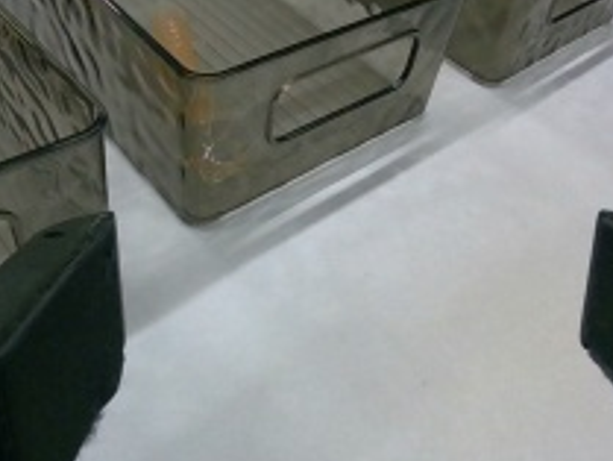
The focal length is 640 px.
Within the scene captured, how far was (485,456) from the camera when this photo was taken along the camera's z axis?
0.217 meters

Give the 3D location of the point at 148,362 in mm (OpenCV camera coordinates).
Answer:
(-55, 45, 222)

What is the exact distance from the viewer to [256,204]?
27.7cm

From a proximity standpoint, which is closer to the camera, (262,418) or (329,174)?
(262,418)

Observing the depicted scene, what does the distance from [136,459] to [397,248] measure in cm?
13.3

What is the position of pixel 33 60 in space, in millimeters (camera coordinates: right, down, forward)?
(-91, -57, 210)

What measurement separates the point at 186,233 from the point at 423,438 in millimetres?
120

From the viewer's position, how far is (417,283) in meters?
0.261

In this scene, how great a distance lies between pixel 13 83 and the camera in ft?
0.790

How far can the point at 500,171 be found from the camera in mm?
314

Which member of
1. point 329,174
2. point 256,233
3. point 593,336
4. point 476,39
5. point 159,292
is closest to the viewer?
point 593,336

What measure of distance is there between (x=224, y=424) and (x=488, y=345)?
104 mm

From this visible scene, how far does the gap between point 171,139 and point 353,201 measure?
9.0cm

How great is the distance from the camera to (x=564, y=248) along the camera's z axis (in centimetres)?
28.5

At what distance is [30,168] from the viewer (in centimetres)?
17.6

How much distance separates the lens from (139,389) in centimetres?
21.5

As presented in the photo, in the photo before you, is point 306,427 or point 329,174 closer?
point 306,427

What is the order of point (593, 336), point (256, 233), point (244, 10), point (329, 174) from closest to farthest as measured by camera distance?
point (593, 336) < point (256, 233) < point (329, 174) < point (244, 10)

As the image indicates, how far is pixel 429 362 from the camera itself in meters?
0.237

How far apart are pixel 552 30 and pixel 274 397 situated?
0.274 metres

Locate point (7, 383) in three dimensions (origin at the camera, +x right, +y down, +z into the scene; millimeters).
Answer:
(-30, 15, 63)

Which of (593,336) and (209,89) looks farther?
(209,89)

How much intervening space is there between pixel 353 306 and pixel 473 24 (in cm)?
18.8
